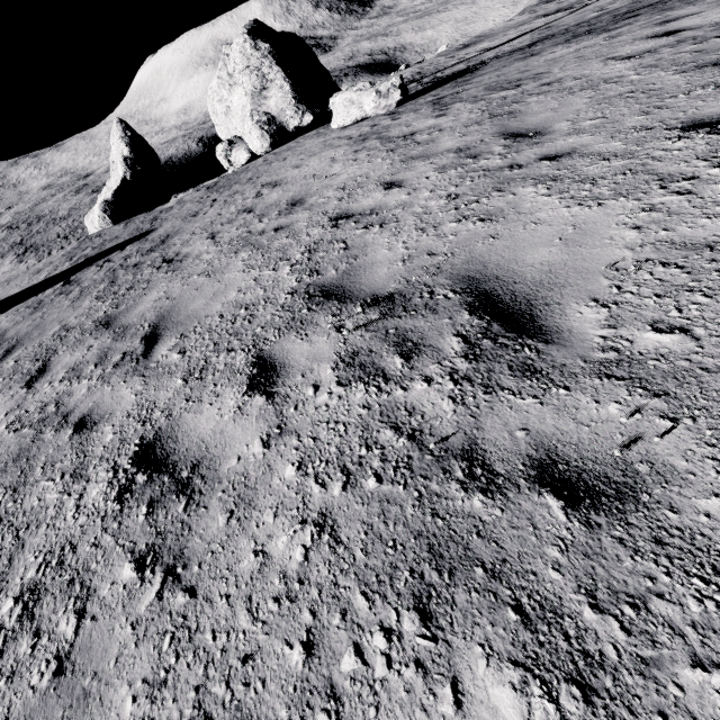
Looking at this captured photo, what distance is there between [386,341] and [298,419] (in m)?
0.89

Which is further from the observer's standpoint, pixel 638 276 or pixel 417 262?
pixel 417 262

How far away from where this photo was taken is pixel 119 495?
8.39 feet

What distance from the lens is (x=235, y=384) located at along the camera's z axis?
3.08 meters

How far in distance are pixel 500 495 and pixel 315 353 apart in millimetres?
1809

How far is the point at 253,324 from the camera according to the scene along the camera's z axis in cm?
379

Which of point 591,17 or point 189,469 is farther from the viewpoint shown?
point 591,17

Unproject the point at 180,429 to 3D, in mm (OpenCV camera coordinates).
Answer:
(-1439, 555, 2887)

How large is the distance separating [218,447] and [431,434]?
1.52m

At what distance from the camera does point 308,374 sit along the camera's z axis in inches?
111

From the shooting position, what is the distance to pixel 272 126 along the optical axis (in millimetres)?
19406

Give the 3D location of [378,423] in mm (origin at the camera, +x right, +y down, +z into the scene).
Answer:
(115, 392, 2223)

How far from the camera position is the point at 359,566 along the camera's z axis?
165 cm

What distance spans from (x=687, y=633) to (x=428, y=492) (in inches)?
38.7

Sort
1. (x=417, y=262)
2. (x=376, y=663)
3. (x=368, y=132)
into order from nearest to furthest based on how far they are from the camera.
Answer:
(x=376, y=663) → (x=417, y=262) → (x=368, y=132)

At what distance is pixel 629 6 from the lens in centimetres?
1086

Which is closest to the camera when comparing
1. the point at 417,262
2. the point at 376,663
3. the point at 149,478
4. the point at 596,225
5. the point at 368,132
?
the point at 376,663

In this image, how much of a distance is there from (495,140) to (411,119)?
16.0ft

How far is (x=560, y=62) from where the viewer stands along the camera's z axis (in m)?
7.97

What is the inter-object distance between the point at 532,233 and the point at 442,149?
388 cm

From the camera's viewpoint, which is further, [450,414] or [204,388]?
[204,388]

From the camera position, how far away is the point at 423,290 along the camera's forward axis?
10.3 ft

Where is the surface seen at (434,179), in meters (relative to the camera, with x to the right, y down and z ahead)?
(1.07, -2.57, 5.12)
